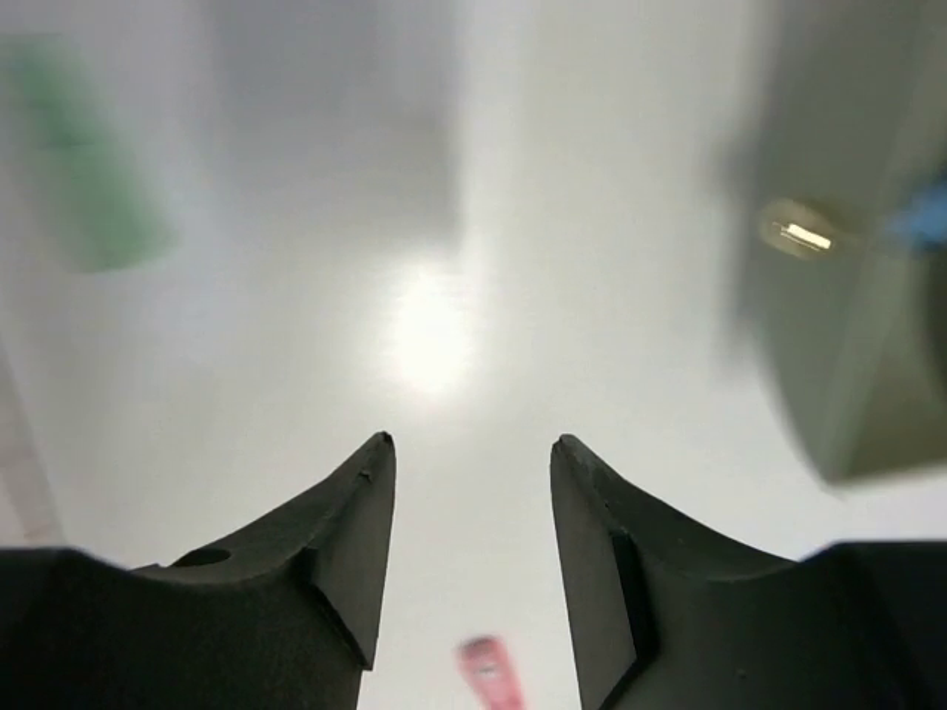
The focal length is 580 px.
In the photo, does the round metal knob appear to the left of the hand? Reply YES or NO. Answer: NO
how far forward along the gripper's axis is the round metal knob relative to the finger tips
I need it in cm. Tell me briefly. Answer: About 10.6 cm, forward only.
